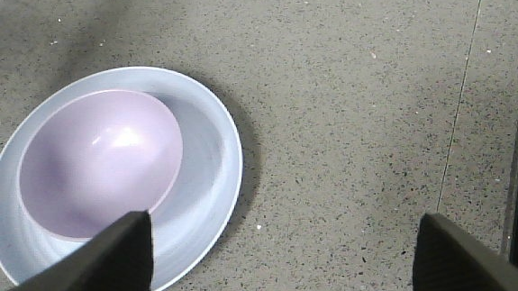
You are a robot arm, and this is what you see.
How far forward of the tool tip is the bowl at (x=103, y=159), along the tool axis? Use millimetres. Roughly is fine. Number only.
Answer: 283
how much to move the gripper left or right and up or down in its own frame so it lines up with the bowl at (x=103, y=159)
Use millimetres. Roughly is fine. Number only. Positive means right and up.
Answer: (-171, -102)
